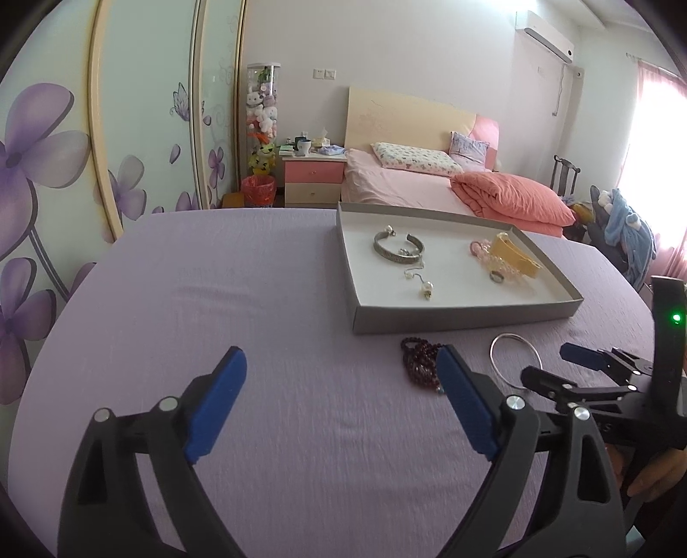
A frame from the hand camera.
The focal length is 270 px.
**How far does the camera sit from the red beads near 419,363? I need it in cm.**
20.2 cm

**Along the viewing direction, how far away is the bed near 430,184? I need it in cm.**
157.0 cm

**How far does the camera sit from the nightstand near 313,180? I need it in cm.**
184.4 cm

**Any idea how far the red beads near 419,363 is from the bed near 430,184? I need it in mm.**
1604 mm

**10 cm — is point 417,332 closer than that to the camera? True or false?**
false

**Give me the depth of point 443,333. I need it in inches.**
9.3 in

